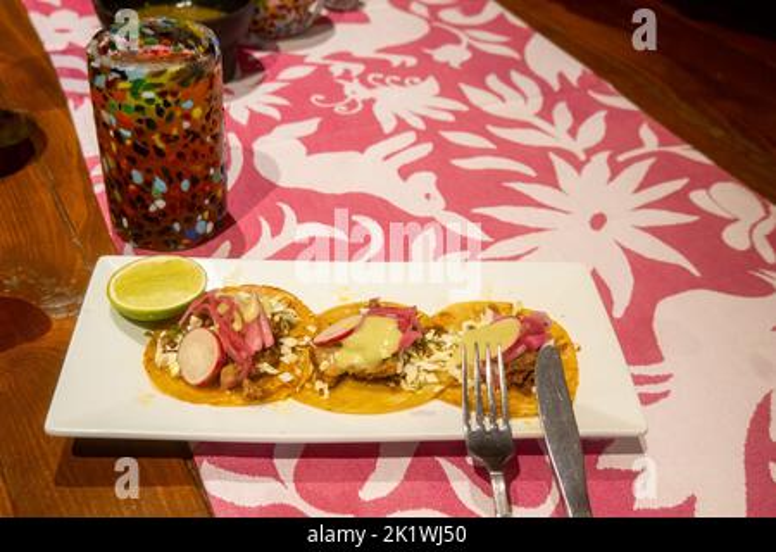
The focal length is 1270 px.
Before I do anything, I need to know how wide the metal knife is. Somewhere near 1.8 cm.
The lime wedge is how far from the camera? It's 76.7 cm away.
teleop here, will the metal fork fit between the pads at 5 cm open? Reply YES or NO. YES
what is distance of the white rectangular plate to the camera Around 69.4 cm.
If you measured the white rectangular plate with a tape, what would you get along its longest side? My estimate is 31.5 cm.
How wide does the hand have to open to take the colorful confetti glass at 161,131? I'd estimate 8.0 cm.
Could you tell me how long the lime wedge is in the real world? Around 5.9 cm long.
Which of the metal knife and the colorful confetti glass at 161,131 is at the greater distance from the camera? The farther one is the colorful confetti glass.
